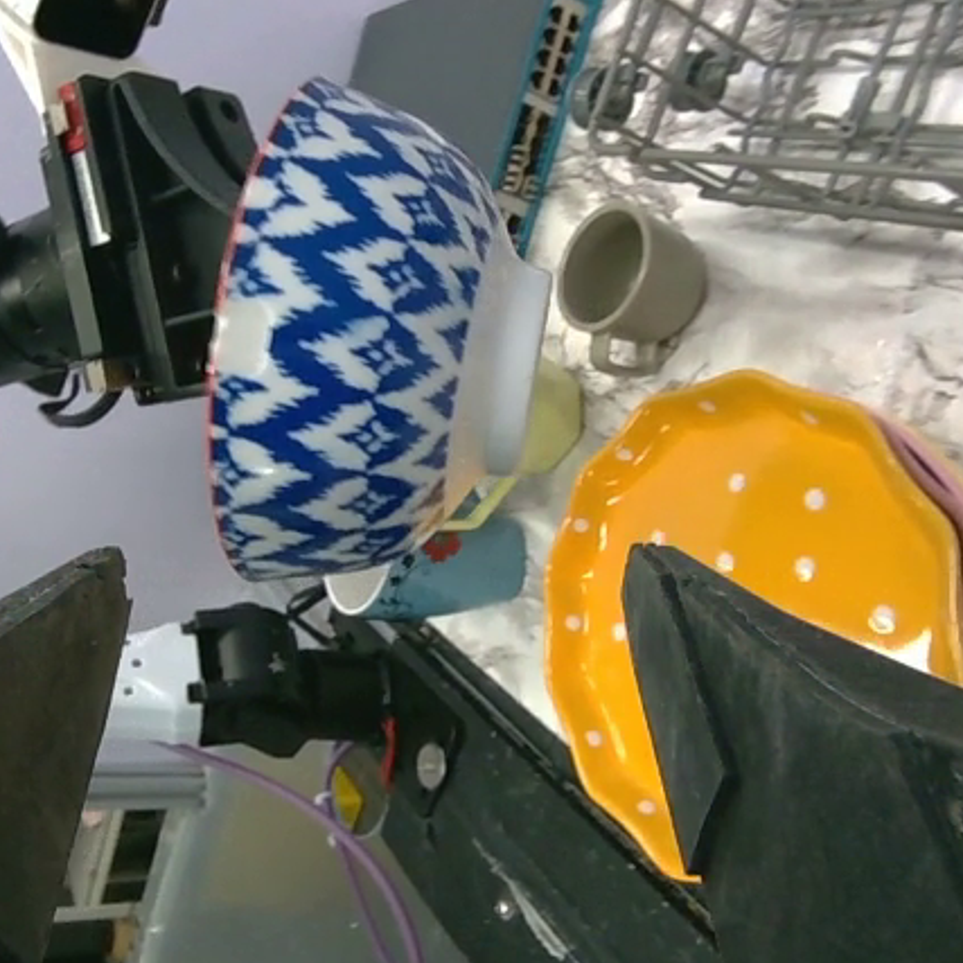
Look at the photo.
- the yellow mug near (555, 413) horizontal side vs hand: Right.
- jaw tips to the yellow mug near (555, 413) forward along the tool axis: 25.8 cm.
